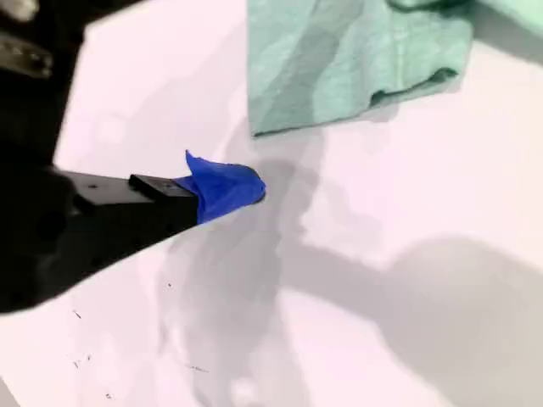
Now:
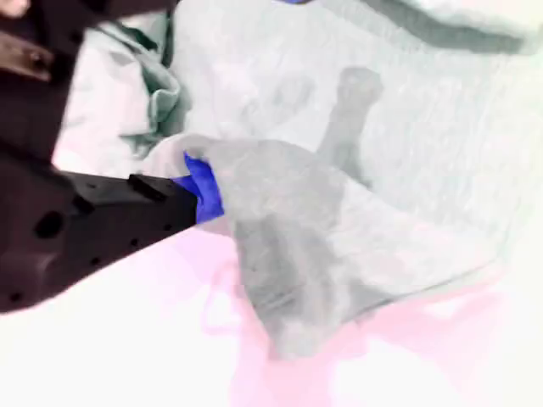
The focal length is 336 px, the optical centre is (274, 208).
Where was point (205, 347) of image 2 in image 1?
out of view
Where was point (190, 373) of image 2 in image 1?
out of view
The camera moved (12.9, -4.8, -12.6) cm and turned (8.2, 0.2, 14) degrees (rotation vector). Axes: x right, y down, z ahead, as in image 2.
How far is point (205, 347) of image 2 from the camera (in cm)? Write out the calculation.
Match in image 1: out of view, so can't triangulate
Depth by eye ≈ 16.4 cm
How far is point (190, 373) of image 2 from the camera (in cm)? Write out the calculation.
Match in image 1: out of view, so can't triangulate
Depth by eye ≈ 17.3 cm
